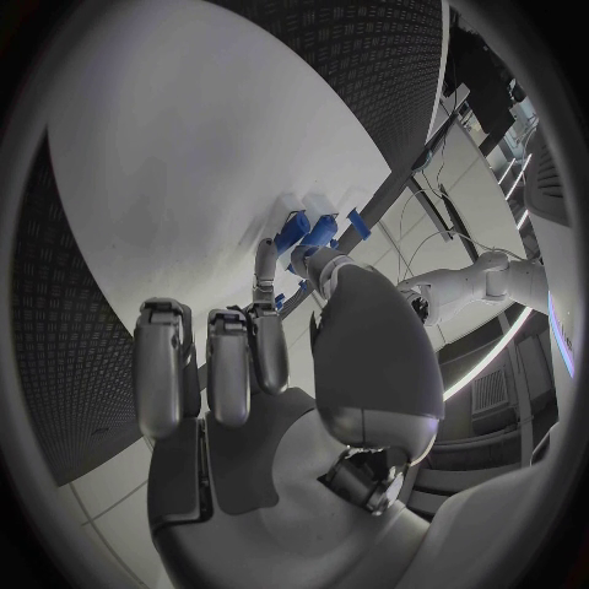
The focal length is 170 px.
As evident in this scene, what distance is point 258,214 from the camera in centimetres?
10.4

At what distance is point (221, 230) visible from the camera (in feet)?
0.295

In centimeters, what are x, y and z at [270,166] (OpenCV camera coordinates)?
(-1.1, -5.6, 7.9)

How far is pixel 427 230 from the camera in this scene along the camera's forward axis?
3.605 feet

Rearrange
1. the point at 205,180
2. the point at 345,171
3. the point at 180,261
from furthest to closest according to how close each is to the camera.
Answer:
the point at 345,171
the point at 180,261
the point at 205,180

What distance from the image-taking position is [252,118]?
0.052m

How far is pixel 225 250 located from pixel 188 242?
32 millimetres

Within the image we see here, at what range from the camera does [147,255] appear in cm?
6.0

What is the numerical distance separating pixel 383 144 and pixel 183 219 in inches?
8.51

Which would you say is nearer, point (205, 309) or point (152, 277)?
point (152, 277)

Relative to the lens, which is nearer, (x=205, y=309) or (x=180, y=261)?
(x=180, y=261)

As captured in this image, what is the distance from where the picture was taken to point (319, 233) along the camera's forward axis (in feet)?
0.462

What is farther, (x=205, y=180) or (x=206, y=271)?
(x=206, y=271)

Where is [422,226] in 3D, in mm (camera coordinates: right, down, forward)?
(1151, -473, 1119)

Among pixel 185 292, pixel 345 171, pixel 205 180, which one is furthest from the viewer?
pixel 345 171

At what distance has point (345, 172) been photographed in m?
0.138

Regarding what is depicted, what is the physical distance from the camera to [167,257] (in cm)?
7.1

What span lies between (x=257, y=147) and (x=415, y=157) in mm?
551

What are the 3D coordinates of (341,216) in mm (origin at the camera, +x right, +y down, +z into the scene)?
(76, -92, 227)

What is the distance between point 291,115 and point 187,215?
0.204 feet

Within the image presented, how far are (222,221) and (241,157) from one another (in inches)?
1.26

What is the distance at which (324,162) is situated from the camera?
10.7 centimetres

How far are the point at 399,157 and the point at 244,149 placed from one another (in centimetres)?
32.6
